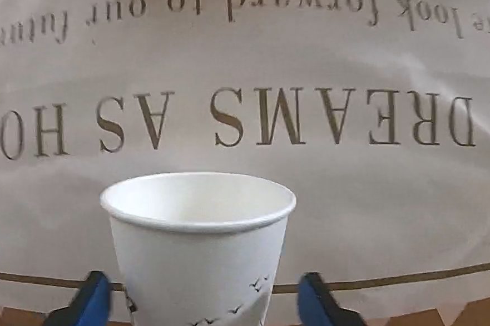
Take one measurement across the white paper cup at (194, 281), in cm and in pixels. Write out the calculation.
Actual span ~ 5.5 cm
Edges: (117, 261), (269, 301)
Span in pixels = sqrt((269 - 117)**2 + (301 - 261)**2) = 157 px
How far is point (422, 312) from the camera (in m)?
0.163
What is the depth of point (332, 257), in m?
0.165
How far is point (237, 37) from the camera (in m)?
0.156
